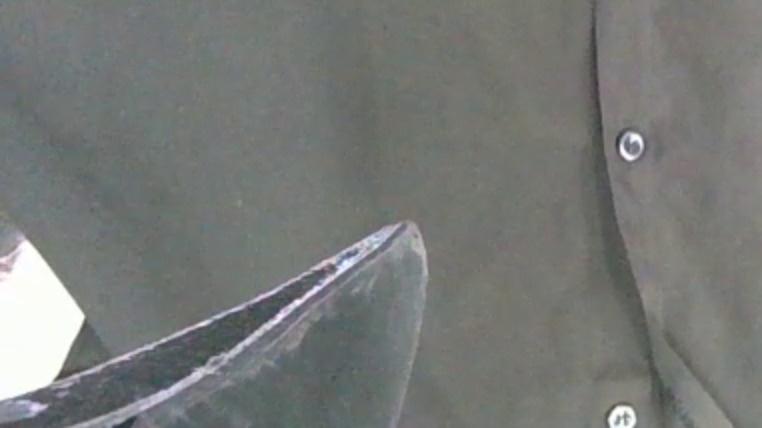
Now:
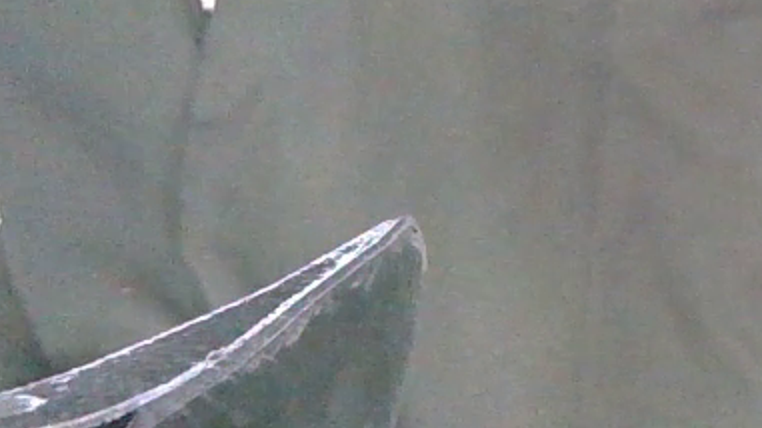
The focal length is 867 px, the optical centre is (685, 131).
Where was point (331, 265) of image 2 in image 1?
on the gripper
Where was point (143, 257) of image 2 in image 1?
out of view
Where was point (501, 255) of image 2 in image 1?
[275, 51]
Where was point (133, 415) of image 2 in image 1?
on the gripper
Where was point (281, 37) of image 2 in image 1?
out of view
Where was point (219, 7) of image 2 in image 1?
out of view
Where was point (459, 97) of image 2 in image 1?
out of view
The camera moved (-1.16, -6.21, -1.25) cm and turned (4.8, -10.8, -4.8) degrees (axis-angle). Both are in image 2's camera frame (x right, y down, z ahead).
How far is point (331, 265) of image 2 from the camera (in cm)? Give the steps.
In image 1: it moves with the camera, so can't triangulate
Depth ≈ 11.8 cm
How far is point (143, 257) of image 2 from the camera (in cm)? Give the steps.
In image 1: out of view, so can't triangulate
Depth ≈ 33.0 cm
